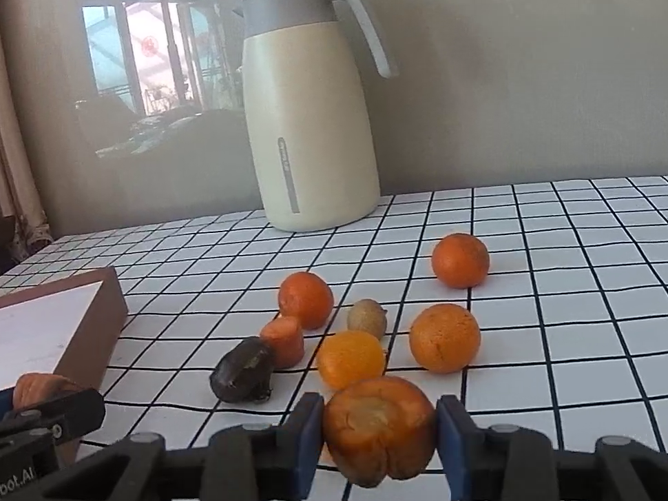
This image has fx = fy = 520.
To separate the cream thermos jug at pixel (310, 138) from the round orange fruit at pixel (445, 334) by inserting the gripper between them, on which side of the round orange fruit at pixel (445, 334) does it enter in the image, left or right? left
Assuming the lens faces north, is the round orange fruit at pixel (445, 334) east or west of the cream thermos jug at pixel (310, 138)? east
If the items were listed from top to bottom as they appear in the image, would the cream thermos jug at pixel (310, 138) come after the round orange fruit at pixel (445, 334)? no
